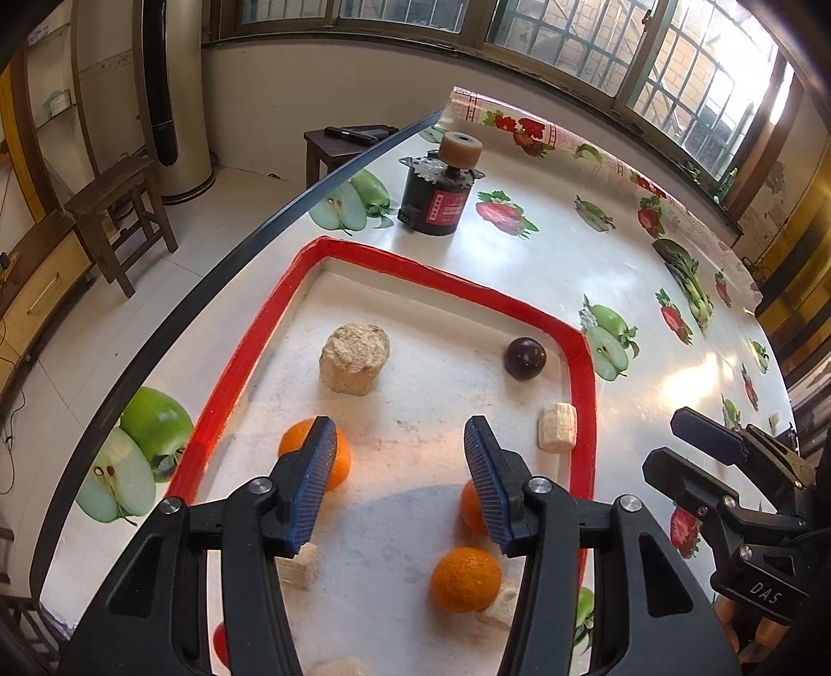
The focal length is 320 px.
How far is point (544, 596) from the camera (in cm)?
4.1
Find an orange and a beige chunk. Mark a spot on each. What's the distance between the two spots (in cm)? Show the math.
Orange: pixel (466, 581), depth ≈ 11.0 cm
Beige chunk: pixel (353, 355), depth ≈ 16.1 cm
Offset in the image plane ≈ 11.2 cm
Depth offset = 16.1 − 11.0 = 5.1 cm
Distance = √(offset in the image plane² + depth offset²) = √(11.2² + 5.1²) = 12.3 cm
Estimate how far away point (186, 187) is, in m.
1.33
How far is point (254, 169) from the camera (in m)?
1.56
